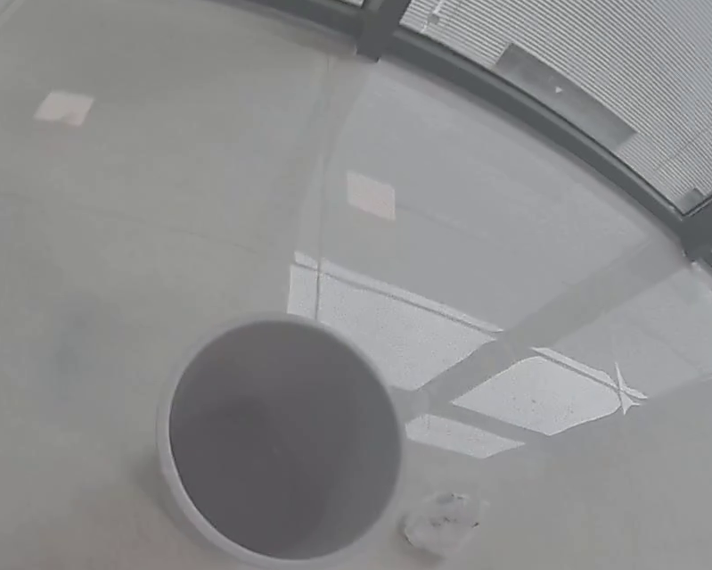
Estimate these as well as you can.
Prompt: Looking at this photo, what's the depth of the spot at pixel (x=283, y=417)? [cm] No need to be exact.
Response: About 53 cm

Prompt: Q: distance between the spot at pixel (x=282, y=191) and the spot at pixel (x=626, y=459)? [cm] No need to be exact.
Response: About 89 cm

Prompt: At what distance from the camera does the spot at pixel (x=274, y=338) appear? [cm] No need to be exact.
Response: About 41 cm

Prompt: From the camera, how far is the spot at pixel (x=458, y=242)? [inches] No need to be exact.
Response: About 39 in

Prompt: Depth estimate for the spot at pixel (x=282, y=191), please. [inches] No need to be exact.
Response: About 33 in

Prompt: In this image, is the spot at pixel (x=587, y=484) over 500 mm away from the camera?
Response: Yes

